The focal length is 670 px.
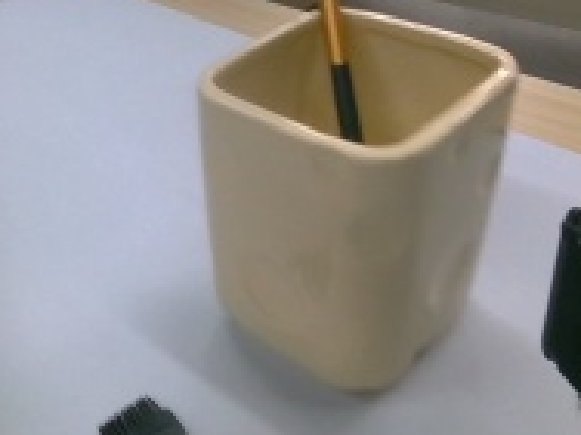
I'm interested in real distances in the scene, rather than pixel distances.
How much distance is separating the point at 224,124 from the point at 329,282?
59 mm

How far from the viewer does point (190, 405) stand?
0.249 m

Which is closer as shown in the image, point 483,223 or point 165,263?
point 483,223

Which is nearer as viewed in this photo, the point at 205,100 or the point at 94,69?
the point at 205,100

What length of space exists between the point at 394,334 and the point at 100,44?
0.353 m

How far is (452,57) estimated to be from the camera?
23.7 centimetres

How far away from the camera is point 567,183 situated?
13.93 inches

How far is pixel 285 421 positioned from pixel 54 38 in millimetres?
378

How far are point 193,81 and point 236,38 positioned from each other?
0.068 m

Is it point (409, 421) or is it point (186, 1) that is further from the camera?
point (186, 1)

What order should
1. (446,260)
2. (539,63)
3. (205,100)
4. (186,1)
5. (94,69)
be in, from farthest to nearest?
(539,63) → (186,1) → (94,69) → (446,260) → (205,100)

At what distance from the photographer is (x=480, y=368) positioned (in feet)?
0.876

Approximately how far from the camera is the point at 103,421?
0.796ft

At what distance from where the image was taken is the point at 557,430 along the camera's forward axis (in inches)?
9.77

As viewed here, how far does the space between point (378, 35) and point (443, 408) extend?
136 mm

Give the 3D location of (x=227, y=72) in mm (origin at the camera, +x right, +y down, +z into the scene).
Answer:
(-22, -49, 225)

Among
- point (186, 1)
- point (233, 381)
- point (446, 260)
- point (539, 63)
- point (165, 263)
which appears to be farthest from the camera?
point (539, 63)

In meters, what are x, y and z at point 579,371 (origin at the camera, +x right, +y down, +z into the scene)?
(0.037, 0.020, 0.095)

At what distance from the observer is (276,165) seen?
0.202m

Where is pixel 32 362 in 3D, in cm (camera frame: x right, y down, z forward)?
(-10.4, 5.9, 26.1)

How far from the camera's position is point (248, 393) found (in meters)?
0.254

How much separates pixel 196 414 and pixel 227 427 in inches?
0.49

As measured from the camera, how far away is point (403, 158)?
0.184 m
